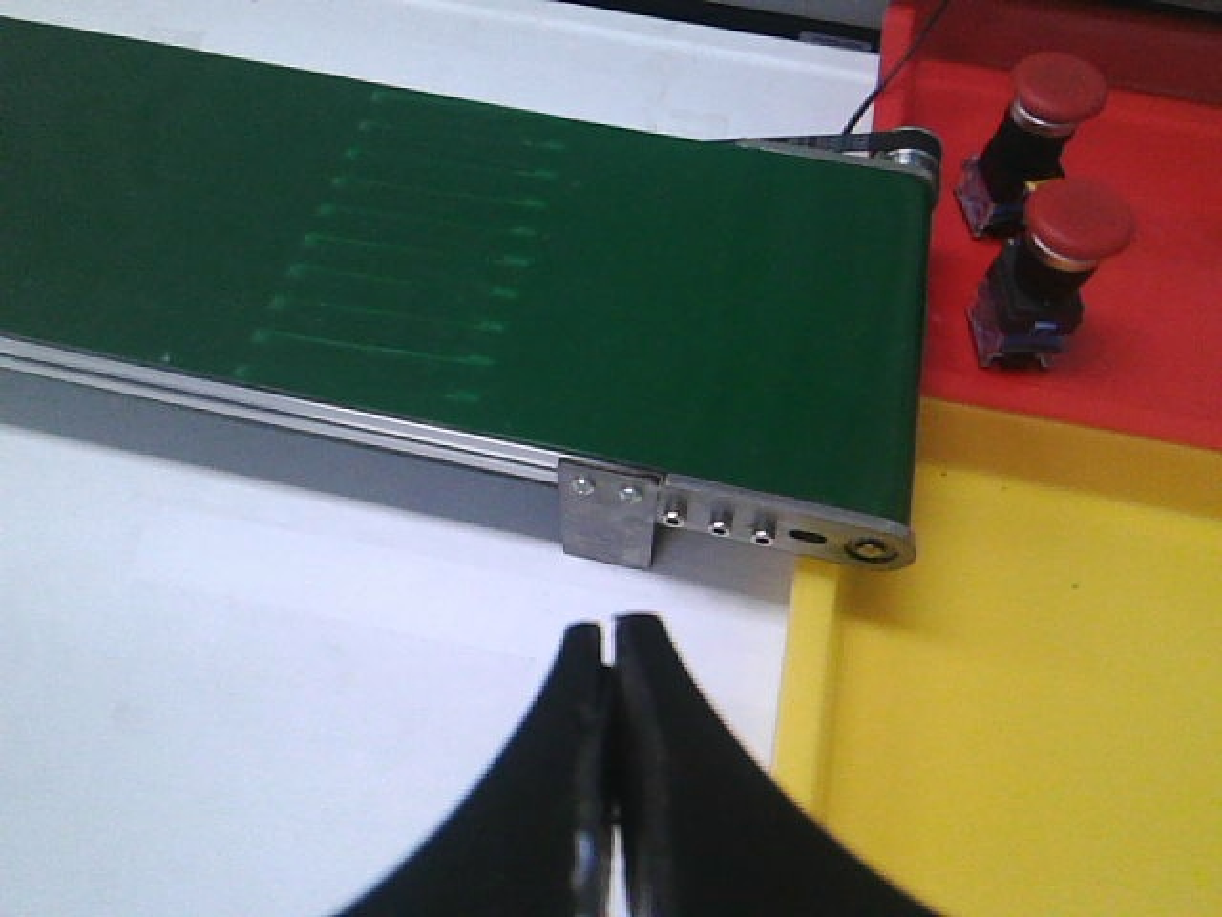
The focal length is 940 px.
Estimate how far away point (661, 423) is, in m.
0.305
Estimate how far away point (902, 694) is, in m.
0.329
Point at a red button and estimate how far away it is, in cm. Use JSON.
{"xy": [1062, 90], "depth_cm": 38.0}
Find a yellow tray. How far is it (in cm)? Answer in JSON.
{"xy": [1003, 705], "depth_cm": 32.7}
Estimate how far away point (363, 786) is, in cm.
31.3
